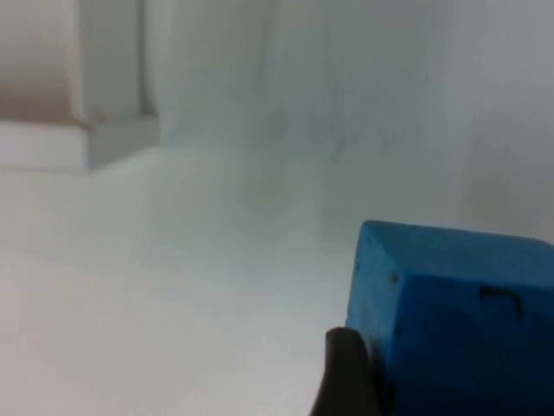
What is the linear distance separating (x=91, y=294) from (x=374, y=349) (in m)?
0.140

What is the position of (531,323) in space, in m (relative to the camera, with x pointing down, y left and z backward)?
(0.019, -0.047, -0.099)

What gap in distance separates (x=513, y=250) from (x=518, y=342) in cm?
2.9

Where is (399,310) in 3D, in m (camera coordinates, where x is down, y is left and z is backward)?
(0.016, -0.023, -0.100)

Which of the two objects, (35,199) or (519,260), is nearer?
(519,260)

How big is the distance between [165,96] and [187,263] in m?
0.065

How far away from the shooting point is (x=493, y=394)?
0.328 feet

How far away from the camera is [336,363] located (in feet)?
0.320

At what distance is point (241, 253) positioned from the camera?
21.0 cm

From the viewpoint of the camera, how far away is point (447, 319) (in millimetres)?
98

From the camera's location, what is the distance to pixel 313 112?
201 mm

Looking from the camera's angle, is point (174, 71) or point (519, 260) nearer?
point (519, 260)

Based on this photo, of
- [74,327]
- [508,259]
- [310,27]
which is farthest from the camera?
[74,327]

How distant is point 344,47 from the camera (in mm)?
196

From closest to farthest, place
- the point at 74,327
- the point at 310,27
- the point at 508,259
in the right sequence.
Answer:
the point at 508,259, the point at 310,27, the point at 74,327

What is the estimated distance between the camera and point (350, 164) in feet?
0.669

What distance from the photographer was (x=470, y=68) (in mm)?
197

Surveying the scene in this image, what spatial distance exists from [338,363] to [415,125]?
12.8 centimetres

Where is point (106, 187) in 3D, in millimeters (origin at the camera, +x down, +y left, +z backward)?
(-14, 66, -206)

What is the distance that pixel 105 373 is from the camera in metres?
0.218

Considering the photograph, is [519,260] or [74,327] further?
[74,327]

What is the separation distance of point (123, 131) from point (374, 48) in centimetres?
9.7
